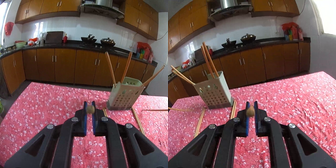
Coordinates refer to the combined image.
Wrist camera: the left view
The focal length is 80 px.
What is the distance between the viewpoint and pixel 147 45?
140.8 cm

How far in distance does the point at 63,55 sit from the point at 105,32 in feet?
3.680

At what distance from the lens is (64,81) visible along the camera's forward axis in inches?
59.78

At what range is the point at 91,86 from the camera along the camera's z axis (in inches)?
63.60

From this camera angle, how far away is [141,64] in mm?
1332

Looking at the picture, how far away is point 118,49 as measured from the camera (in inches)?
67.27

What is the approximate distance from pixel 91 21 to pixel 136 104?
5.998ft

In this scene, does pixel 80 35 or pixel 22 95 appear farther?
pixel 80 35

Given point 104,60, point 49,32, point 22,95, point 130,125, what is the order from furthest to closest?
point 49,32 → point 104,60 → point 22,95 → point 130,125

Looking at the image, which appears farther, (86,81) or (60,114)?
(86,81)

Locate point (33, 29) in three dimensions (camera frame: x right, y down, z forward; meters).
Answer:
(-1.333, -1.374, 1.366)

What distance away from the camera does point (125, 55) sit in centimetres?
127.2

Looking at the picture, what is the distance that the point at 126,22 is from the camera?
1066 mm

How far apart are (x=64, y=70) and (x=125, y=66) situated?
1.153m

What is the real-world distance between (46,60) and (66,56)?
0.391 meters

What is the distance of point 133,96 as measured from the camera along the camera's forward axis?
28.2 cm

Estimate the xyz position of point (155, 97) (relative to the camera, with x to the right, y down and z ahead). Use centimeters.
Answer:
(58.3, 11.1, 45.2)
